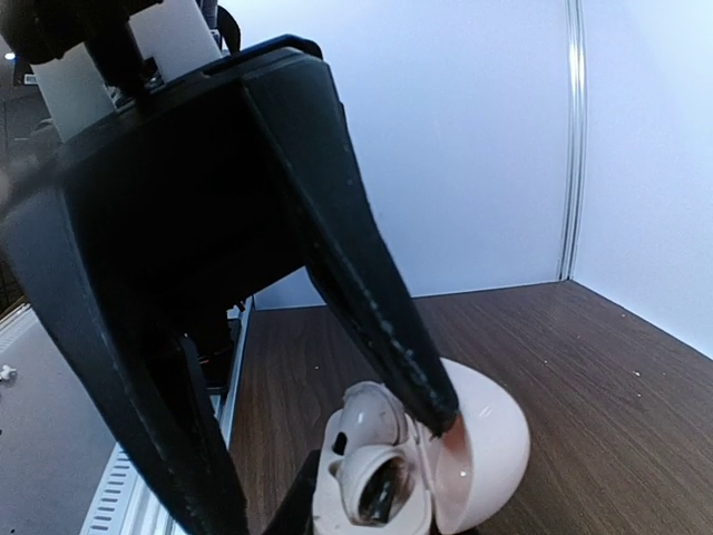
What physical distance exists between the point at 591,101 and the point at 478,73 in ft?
0.95

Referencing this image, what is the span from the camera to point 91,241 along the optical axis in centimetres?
6.5

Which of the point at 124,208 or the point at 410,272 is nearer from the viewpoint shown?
the point at 124,208

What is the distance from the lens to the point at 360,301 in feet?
0.19

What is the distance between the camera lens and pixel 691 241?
48.6cm

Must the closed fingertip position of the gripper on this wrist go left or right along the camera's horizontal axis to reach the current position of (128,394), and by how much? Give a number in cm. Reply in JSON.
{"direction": "left", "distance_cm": 3.8}

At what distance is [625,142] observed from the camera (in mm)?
619

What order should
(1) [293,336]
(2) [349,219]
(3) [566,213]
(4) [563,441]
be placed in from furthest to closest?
(3) [566,213] > (1) [293,336] > (4) [563,441] > (2) [349,219]

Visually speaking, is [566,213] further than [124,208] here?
Yes

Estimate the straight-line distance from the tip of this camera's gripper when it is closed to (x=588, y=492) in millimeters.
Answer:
302

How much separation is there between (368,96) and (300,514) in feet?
2.22

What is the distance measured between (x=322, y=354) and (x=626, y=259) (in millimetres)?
629

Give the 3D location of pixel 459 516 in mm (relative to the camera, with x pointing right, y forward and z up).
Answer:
(17, 54, -44)

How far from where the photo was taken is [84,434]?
12.34 inches

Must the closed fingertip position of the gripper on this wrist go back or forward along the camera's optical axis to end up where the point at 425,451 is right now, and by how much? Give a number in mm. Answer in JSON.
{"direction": "back", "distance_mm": 26}

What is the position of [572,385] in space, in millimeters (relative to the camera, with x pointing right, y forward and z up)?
(270, 418, -154)

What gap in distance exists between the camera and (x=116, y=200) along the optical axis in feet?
0.24

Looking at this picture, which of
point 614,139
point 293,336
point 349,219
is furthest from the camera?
point 614,139

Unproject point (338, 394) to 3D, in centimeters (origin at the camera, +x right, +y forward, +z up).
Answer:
(-2.8, 42.8, -15.2)

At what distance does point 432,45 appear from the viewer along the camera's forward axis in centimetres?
63.3

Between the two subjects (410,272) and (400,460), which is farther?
(410,272)

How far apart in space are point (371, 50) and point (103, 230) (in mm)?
667

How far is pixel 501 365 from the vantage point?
1.568 feet

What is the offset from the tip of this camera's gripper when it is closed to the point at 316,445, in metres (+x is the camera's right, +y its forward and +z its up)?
(-0.046, 0.252, -0.124)

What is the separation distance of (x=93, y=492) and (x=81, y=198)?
34.3cm

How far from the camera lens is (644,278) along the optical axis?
59.9cm

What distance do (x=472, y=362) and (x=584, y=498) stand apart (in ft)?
0.82
